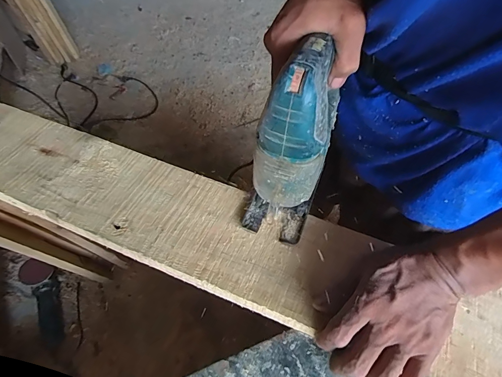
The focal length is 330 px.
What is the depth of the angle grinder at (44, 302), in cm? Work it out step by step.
Edges: (28, 259), (61, 343)
True size ≈ 30.1 cm
Size in pixels = √((61 - 28)² + (343 - 259)²) = 90 px
Distance from the camera = focal length × true size / size in pixels = 330 × 30.1 / 90 = 110.4 cm
